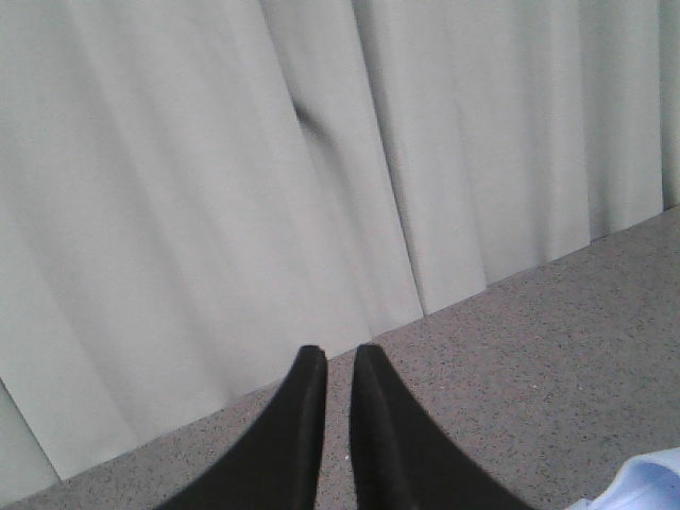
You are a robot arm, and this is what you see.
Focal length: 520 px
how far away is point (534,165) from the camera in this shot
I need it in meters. Around 0.655 m.
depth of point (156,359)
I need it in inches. Around 21.4 in.
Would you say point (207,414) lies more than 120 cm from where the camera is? Nope.
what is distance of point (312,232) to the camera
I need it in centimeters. Around 56.0 cm.
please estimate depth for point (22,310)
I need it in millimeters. Around 476 mm.
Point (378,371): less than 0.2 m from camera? Yep.
